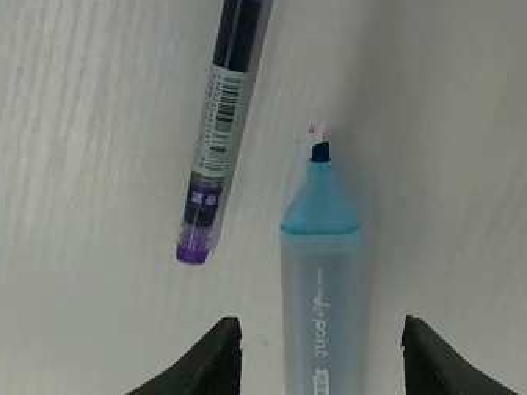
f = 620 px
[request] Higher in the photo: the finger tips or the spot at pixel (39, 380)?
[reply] The finger tips
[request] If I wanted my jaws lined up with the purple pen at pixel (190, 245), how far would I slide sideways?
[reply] Left: 3.8 centimetres
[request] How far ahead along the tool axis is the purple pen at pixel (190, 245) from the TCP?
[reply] Around 3.6 centimetres
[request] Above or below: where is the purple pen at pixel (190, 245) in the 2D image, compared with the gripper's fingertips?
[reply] Above
